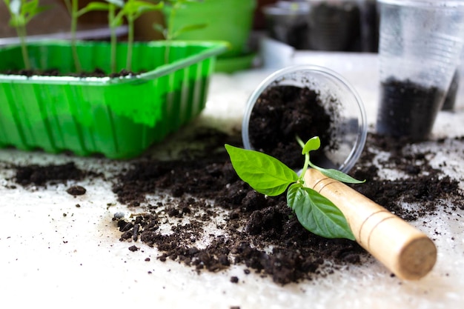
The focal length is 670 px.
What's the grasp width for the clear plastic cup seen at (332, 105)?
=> The real width of the clear plastic cup seen at (332, 105) is roughly 2.9 inches.
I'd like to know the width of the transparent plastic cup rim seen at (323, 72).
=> The estimated width of the transparent plastic cup rim seen at (323, 72) is 2.8 inches.
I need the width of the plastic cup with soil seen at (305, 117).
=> From the image, the width of the plastic cup with soil seen at (305, 117) is estimated at 3.0 inches.
